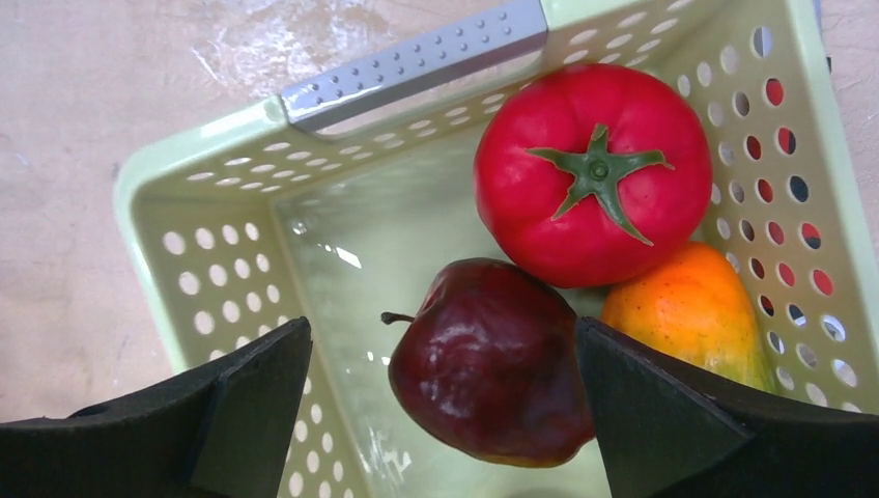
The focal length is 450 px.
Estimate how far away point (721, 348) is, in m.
0.157
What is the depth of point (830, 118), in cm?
11.9
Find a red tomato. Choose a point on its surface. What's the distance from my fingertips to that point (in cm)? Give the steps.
Where the fingertips would meet: at (442, 335), depth ≈ 14.8 cm
Red tomato: at (593, 163), depth ≈ 13.8 cm
Forward = object depth − fingertip depth = 13.8 − 14.8 = -1.0 cm
Right of the fingertips ≈ 4.7 cm
Down from the fingertips ≈ -5.4 cm
Total distance = √(forward² + right² + down²) = √((-1.0)² + 4.7² + (-5.4)²) = 7.2 cm
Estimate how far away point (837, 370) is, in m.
0.142
